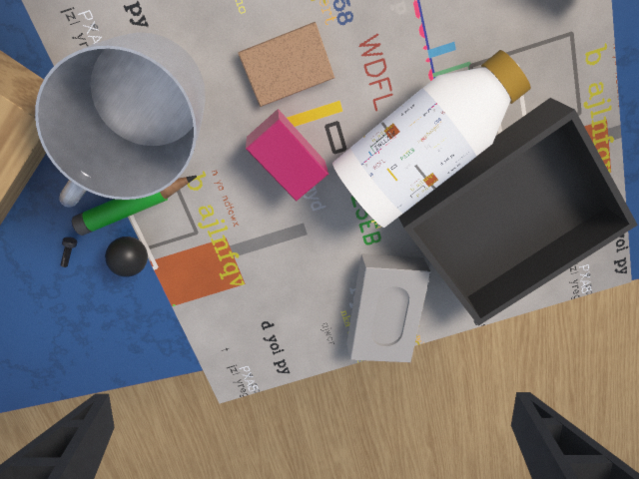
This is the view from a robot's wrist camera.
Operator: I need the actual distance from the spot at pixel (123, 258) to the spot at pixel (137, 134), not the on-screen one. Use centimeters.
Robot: 8
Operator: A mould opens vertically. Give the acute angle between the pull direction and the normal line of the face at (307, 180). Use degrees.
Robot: 0
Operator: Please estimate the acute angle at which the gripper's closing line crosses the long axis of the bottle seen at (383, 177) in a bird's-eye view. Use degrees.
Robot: 40
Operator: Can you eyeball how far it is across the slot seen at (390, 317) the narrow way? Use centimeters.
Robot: 2
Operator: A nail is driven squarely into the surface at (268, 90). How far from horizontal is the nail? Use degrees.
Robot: 90
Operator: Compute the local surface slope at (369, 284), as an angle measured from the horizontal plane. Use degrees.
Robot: 0
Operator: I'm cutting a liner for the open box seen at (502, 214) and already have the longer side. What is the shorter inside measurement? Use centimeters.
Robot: 9
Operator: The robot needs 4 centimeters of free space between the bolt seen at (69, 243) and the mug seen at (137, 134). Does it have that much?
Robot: yep
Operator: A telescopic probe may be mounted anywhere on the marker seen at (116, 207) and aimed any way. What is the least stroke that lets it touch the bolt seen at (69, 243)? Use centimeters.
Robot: 1
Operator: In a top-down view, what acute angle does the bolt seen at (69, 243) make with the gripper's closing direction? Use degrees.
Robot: 69
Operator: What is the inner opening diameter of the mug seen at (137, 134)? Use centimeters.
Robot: 7
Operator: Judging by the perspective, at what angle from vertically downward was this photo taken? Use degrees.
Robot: 26
